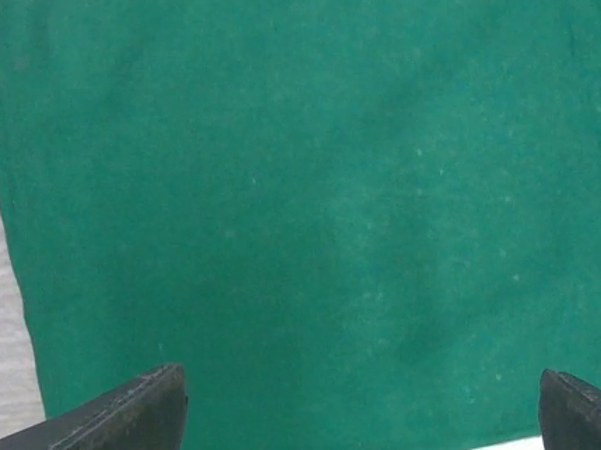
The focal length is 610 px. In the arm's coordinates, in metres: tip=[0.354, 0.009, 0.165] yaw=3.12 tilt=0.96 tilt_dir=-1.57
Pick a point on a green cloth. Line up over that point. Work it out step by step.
Green cloth: pixel (385, 186)
Spot straight below the gripper: (371, 371)
Gap right in the picture ≈ 0.006 m
Gap up in the picture ≈ 0.089 m
Picture right, in the arm's axes = (cos(yaw), sin(yaw)) = (cos(3.12), sin(3.12)) = (-1.000, 0.022)
Picture up, in the arm's axes = (-sin(yaw), cos(yaw)) = (-0.022, -1.000)
Move = gap right * picture right + gap up * picture up = 0.006 * (-1.000, 0.022) + 0.089 * (-0.022, -1.000) = (-0.008, -0.089) m
Target = tip + move = (0.354, 0.009) + (-0.008, -0.089) = (0.346, -0.080) m
Length of the move = sqrt((-0.008)^2 + (-0.089)^2) = 0.089 m
Lined up before the move (within 0.02 m)? 0.089 >= 0.02, so no
